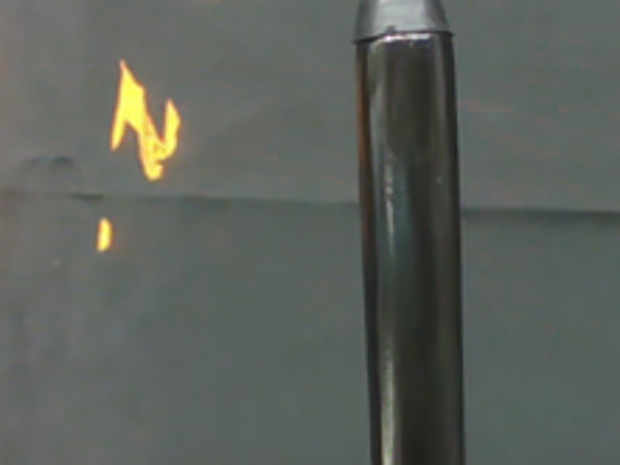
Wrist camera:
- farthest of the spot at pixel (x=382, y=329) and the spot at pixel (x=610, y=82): spot at pixel (x=610, y=82)
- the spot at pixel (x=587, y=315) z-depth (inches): 13.9
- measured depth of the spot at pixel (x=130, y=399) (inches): 14.0
